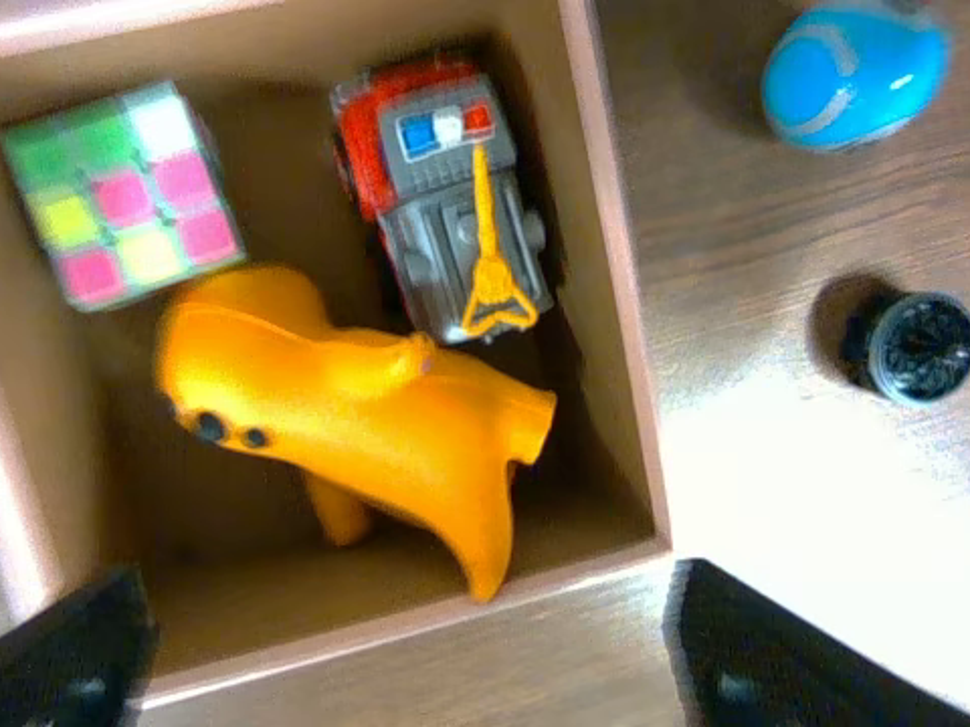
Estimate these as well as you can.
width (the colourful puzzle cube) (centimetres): 6.2
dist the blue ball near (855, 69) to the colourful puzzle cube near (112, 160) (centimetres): 27.1
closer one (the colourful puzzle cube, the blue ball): colourful puzzle cube
